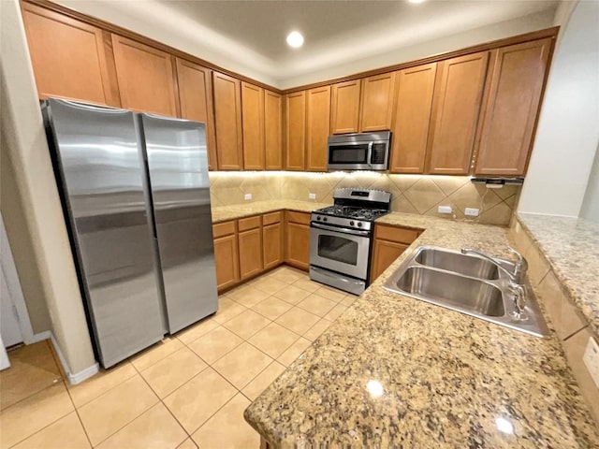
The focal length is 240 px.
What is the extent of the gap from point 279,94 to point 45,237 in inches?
119

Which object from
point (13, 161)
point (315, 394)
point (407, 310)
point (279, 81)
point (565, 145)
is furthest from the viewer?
point (279, 81)

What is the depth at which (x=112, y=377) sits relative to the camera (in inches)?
67.3

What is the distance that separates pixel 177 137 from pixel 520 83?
113 inches

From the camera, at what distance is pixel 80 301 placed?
1.63 meters

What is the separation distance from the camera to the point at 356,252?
2730 millimetres

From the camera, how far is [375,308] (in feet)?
3.17

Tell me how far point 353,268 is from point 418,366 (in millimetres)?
2106

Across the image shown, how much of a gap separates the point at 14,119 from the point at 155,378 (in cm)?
180

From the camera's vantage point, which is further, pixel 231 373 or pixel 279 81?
pixel 279 81

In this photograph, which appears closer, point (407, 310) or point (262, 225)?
point (407, 310)

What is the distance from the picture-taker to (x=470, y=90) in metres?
2.21

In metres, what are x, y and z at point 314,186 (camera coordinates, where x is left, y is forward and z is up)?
(-0.22, 3.69, 0.59)

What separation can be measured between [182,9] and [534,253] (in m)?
3.16

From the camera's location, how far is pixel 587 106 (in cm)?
171

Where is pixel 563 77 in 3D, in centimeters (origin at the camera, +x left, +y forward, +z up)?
(-196, 177, 109)

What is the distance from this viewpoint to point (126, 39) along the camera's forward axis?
1.98 meters

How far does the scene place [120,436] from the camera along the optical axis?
1.33 meters

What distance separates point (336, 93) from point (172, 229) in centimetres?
245

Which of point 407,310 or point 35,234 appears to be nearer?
point 407,310

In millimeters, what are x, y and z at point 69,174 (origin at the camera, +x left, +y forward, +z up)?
(1371, 1426, 299)

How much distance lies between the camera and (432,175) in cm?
260

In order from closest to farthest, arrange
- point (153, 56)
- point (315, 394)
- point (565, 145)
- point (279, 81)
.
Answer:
point (315, 394) < point (565, 145) < point (153, 56) < point (279, 81)
